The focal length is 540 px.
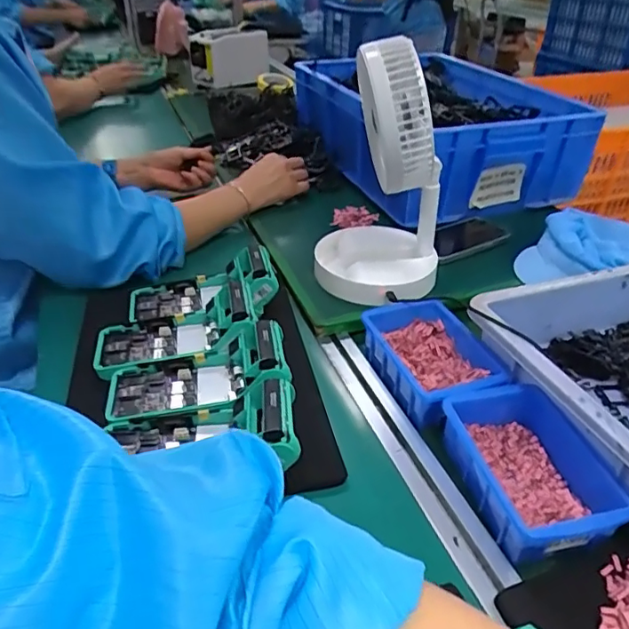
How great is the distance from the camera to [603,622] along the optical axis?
0.364 metres

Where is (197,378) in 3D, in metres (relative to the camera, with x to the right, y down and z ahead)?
(-0.119, 0.065, 0.553)

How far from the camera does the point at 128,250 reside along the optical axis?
2.212 feet

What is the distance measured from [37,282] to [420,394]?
1.592 feet

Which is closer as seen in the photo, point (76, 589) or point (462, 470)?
point (76, 589)

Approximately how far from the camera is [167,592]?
18.5cm

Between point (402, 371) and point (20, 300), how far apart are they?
488 millimetres

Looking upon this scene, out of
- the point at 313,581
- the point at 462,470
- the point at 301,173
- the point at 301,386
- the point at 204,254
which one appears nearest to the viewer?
the point at 313,581

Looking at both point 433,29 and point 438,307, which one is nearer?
point 438,307

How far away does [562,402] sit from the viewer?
0.451 meters

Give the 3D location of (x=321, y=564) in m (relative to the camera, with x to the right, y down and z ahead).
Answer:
(0.003, 0.096, 0.210)

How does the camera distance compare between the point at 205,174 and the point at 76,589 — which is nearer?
the point at 76,589

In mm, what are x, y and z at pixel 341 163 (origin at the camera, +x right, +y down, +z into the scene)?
(45, -252, 911)

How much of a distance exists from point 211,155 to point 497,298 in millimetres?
556

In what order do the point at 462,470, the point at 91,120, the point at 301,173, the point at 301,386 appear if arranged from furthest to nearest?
the point at 91,120 → the point at 301,173 → the point at 301,386 → the point at 462,470

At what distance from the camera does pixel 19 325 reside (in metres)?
0.702

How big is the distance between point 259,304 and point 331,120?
1.416 feet

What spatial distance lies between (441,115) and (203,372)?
22.09 inches

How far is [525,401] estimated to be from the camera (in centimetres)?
50.4

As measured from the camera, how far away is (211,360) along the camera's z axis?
1.827ft

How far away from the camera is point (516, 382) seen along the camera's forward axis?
1.676ft

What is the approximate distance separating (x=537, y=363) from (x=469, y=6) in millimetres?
2578

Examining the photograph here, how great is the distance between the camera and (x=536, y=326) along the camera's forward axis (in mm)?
587
